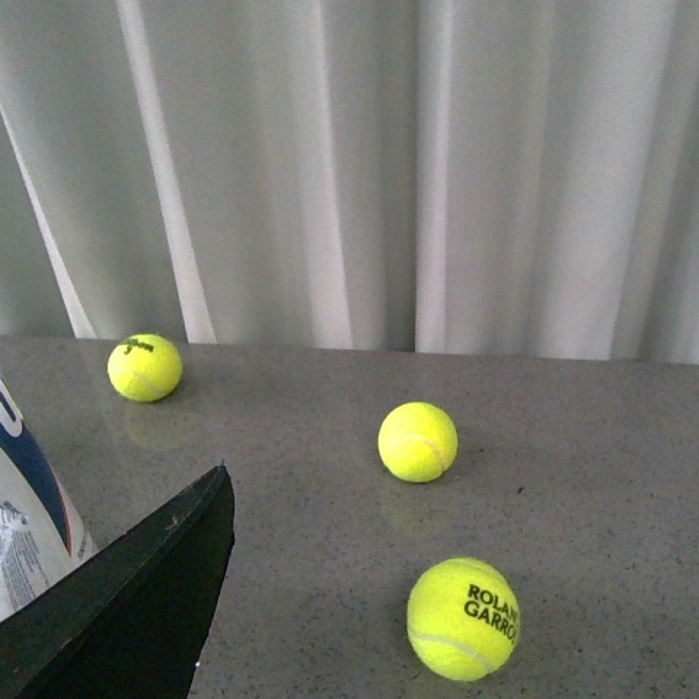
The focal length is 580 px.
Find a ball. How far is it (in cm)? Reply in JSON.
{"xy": [465, 618], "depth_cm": 32.6}
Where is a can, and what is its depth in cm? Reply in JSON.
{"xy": [21, 538], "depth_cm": 28.6}
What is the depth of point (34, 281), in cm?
70.6
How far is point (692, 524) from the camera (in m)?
0.463
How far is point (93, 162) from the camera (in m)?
0.620
